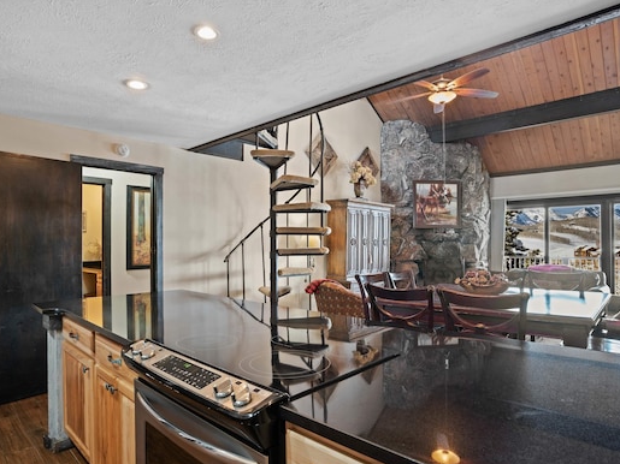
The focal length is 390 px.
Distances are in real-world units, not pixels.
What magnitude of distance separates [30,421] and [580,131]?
8307mm

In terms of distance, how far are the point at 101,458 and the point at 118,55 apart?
84.7 inches

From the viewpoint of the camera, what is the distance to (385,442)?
2.59ft

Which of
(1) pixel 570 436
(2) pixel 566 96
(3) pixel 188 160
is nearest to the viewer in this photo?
(1) pixel 570 436

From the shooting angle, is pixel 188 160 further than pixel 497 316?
Yes

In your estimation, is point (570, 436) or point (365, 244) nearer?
point (570, 436)

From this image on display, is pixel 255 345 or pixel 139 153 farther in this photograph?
pixel 139 153

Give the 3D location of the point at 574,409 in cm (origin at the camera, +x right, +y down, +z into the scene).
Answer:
(64, 43, 96)

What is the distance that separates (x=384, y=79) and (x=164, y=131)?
7.29 feet

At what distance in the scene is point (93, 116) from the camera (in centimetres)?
326

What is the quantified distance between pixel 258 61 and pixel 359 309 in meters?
2.29

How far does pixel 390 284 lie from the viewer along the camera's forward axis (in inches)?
159

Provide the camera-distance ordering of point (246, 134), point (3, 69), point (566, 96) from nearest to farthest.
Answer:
1. point (3, 69)
2. point (246, 134)
3. point (566, 96)

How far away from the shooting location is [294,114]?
325 cm

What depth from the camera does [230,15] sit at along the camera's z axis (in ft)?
5.98

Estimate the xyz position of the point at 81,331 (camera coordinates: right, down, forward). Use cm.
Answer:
(-127, 55, 212)

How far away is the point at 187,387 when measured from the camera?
116 centimetres

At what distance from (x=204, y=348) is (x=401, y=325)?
1.91 m

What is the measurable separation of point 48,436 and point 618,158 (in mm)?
8717

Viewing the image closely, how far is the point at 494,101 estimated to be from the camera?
6530 mm

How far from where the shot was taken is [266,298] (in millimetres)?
5180

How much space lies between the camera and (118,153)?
389cm

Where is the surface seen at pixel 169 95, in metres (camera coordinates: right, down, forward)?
(-1.03, -1.00, 2.82)
